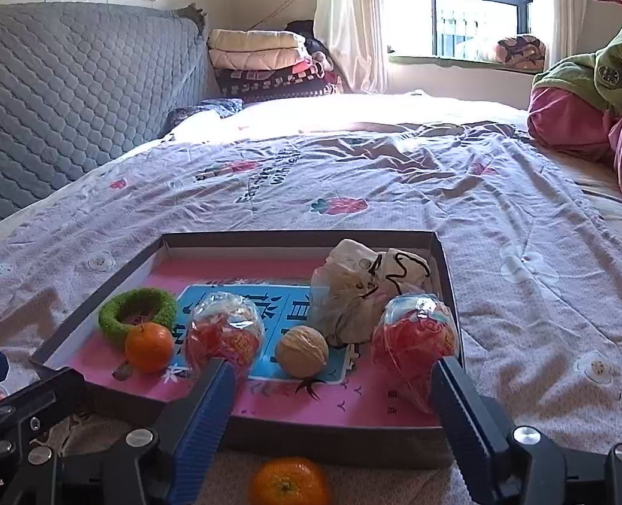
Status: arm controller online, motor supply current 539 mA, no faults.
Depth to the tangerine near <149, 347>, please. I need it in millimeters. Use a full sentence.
The image puts the tangerine near <149, 347> at a depth of 234 mm.
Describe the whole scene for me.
A shallow open box sits on a bed with a patterned sheet, holding a walnut, a small orange fruit, a fuzzy green ring, two red items in clear wrapping and a pale bundle with a dark cord. Another orange fruit lies in front of the box, between dark gripper fingers. Behind are a padded headboard, a stack of folded bedding and a bright window.
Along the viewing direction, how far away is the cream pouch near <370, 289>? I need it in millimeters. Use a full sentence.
The cream pouch near <370, 289> is at a depth of 256 mm.
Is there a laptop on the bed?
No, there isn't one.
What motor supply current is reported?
539 mA
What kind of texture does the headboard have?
A quilted, padded texture
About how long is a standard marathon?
About 42.2 kilometres
